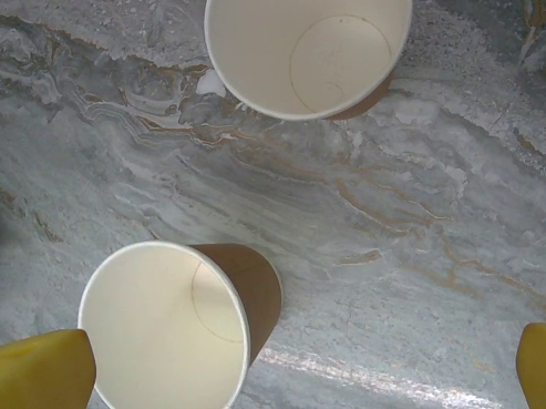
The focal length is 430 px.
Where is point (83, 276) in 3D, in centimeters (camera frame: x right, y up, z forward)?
(-13.8, -5.2, 32.7)

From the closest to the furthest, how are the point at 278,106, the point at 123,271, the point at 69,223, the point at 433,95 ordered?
the point at 278,106 < the point at 123,271 < the point at 433,95 < the point at 69,223

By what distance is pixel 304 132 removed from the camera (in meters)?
0.27

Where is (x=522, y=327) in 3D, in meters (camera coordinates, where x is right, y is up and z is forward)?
(0.138, -0.068, 0.233)

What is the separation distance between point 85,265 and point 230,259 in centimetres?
15.7

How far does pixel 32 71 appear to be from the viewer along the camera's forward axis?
33.5 centimetres

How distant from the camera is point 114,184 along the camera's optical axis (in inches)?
12.40

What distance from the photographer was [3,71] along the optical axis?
0.34 metres

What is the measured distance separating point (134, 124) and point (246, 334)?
0.607ft

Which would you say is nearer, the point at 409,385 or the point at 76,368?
the point at 76,368

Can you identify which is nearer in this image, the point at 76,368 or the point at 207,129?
the point at 76,368

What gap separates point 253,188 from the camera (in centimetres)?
28.1

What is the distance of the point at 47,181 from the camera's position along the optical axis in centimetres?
33.4

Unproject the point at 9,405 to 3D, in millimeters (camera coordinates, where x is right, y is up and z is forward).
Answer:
(-42, -32, 73)

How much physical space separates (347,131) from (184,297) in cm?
14.8

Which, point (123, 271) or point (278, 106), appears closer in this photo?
point (278, 106)

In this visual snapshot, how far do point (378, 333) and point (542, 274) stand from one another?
0.321 ft

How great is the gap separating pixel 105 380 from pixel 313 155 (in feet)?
0.54

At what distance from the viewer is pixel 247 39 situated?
207mm

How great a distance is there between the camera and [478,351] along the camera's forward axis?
0.24 meters

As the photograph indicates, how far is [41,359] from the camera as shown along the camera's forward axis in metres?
0.08

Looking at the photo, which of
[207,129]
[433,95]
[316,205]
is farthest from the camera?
[207,129]
